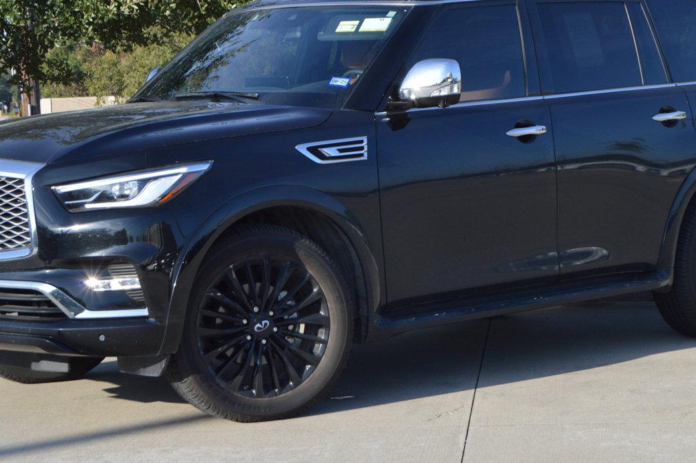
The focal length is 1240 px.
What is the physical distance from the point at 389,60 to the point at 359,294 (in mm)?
1157

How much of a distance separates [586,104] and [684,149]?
2.40 feet

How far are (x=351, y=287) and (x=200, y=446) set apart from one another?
1.02m

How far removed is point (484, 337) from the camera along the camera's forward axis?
7706 millimetres

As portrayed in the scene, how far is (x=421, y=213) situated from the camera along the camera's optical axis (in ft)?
19.4

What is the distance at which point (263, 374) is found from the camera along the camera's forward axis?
18.6 ft

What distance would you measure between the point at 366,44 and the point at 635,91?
1645 millimetres

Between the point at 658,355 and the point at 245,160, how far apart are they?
9.53 ft

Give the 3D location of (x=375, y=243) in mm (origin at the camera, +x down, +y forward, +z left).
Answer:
(56, 5801, -130)

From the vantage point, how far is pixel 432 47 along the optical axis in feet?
20.2

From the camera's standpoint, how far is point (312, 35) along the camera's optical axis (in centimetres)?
638

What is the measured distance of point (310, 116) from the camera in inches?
227

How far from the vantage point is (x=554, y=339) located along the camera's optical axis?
7.62 m

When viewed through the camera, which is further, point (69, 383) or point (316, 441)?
point (69, 383)

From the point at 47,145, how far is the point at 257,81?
131 cm

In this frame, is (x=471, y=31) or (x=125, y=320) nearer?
(x=125, y=320)

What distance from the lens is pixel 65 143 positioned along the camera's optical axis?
5363mm

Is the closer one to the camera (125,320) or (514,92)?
(125,320)

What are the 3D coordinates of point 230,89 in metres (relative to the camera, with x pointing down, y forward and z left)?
(-0.72, 6.31, 0.60)

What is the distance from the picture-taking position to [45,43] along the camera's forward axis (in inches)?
553

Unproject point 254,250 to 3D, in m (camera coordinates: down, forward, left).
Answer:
(0.09, 5.51, 0.42)
